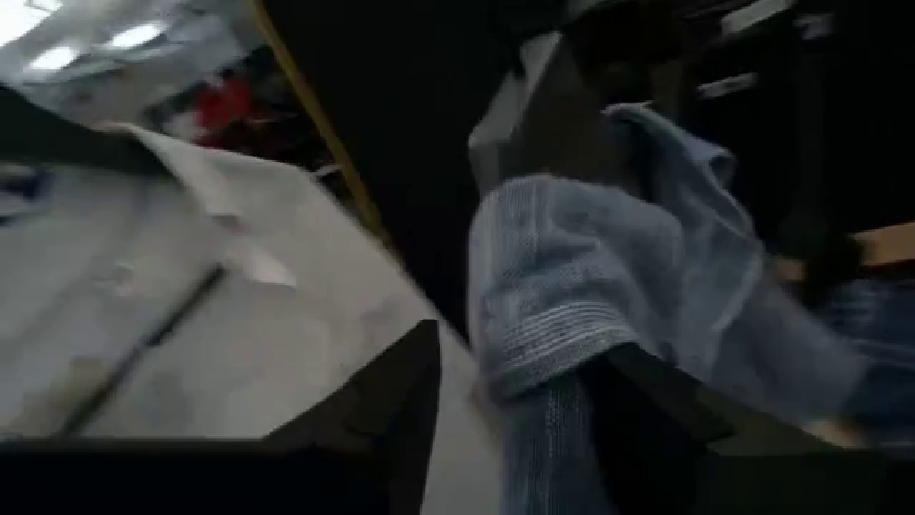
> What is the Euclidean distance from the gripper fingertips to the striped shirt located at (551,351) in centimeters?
2.2 cm
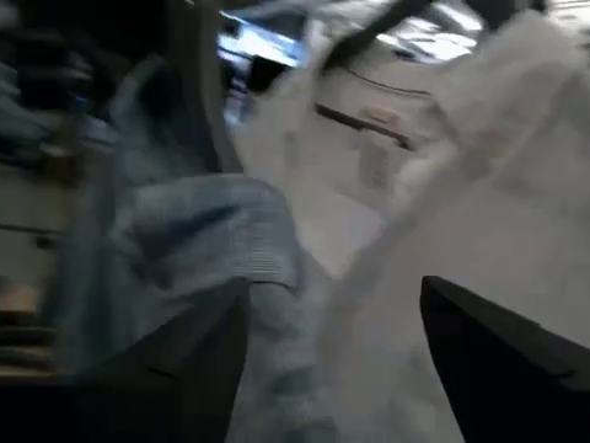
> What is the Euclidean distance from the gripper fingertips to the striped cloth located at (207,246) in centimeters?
7.5 cm
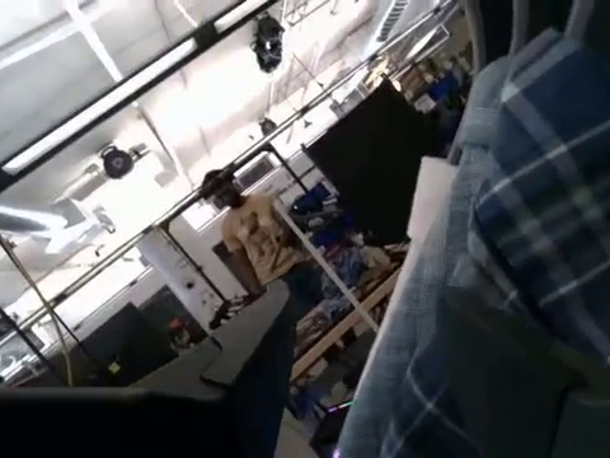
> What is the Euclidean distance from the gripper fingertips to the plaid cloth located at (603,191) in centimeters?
8.4 cm
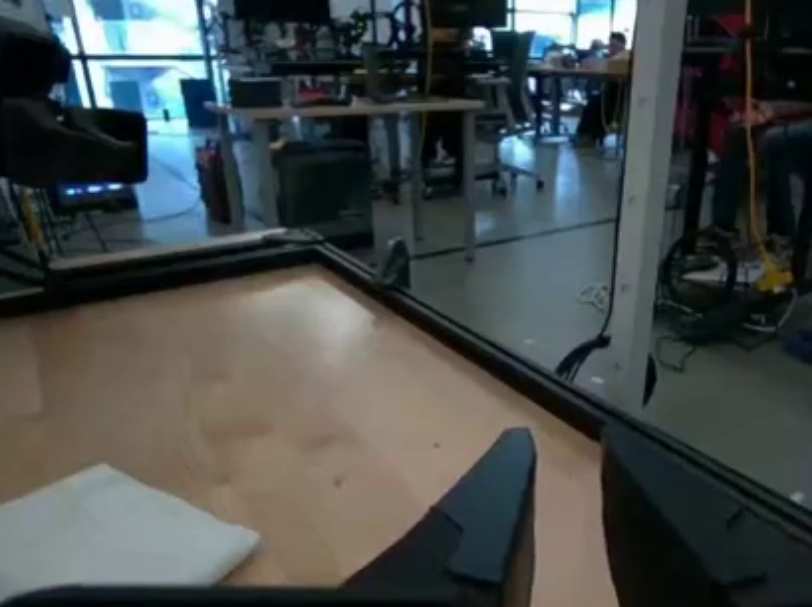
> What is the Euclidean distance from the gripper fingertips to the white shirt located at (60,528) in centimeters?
35.6 cm
